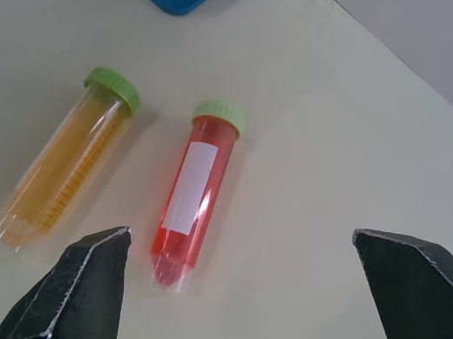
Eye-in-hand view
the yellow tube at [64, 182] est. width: 3.3 cm
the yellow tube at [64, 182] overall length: 12.0 cm
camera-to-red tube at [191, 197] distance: 20.7 cm
